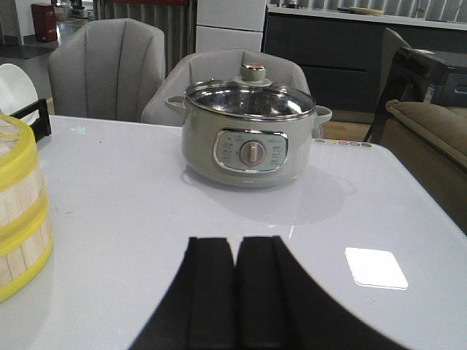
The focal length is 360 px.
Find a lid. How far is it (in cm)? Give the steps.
Location: (273, 102)
Edges: (186, 97), (315, 104)
Size in pixels = √((315 − 186)² + (104 − 97)²) = 129 px
Real size ≈ 22.9 cm
Depth = focal length × real size ÷ size in pixels = 360 × 22.9 ÷ 129 = 63.9 cm
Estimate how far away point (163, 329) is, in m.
0.074
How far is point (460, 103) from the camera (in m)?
1.678
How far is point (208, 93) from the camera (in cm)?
64.1
